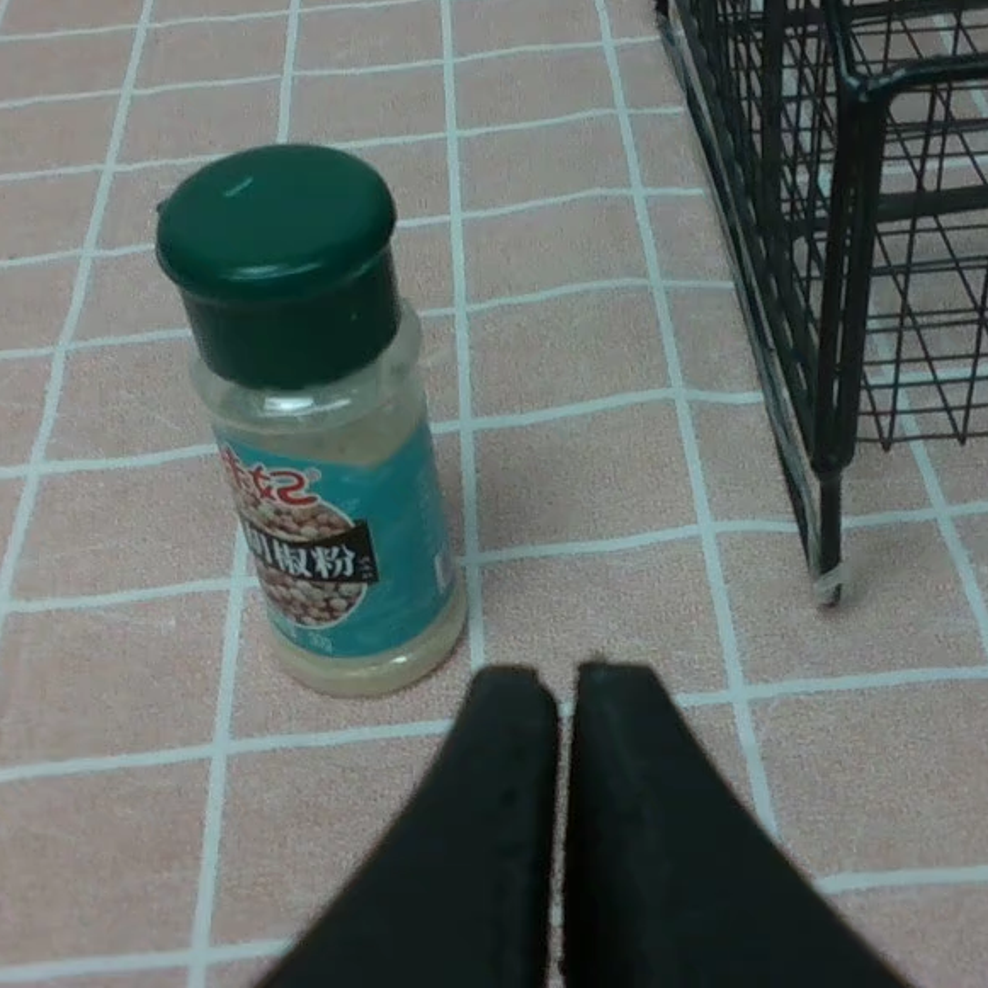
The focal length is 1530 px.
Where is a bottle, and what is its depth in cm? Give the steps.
Position in the image: (322, 429)
Edge pixels: (218, 451), (423, 390)
Size in the image = sqrt((423 - 218)**2 + (451 - 390)**2) = 214 px
True size ~ 3.4 cm
Depth = focal length * true size / size in the image = 1530 * 3.4 / 214 = 24.3 cm
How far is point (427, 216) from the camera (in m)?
0.394
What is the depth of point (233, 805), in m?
0.269
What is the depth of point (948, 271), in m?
0.361
